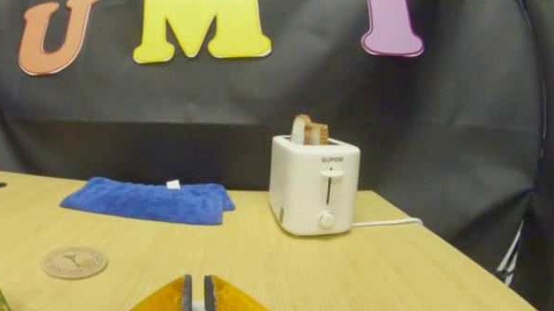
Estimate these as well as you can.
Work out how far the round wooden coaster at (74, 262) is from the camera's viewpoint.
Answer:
0.290m
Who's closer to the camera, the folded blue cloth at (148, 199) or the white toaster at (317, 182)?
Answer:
the white toaster
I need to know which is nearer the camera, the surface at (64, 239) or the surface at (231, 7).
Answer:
the surface at (64, 239)
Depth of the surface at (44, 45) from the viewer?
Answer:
0.655m
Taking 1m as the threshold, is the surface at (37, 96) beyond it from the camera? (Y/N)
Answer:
N
